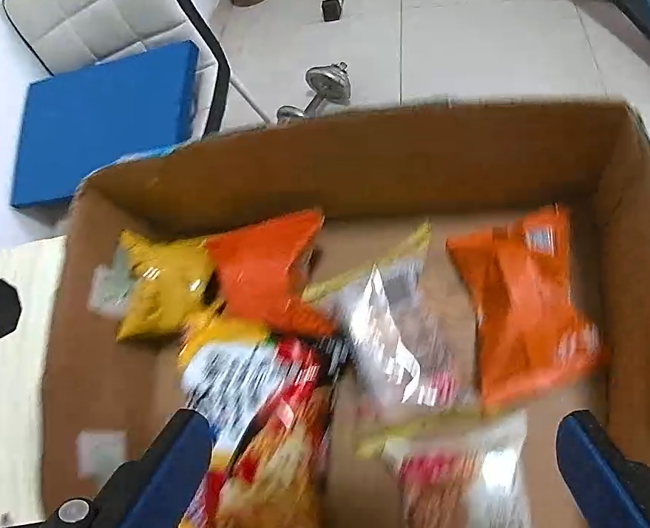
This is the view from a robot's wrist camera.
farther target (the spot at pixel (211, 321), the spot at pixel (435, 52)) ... the spot at pixel (435, 52)
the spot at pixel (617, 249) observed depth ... 0.210 m
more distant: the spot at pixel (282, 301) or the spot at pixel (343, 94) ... the spot at pixel (343, 94)
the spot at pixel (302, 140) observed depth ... 0.231 m
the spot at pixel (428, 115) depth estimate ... 0.204 m
